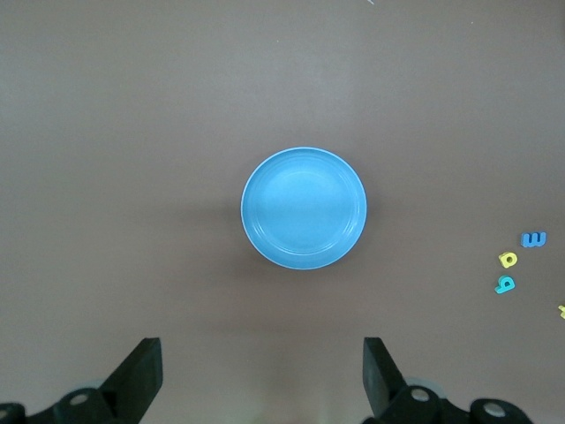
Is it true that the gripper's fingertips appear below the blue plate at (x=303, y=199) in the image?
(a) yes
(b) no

(a)

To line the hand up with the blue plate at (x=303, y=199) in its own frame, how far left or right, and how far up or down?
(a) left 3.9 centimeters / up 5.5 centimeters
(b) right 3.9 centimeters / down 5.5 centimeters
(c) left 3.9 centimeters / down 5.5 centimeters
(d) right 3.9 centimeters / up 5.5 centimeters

(d)

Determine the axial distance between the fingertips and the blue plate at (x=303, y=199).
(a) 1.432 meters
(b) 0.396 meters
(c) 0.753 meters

(b)

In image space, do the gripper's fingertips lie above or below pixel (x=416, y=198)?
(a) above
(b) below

(b)

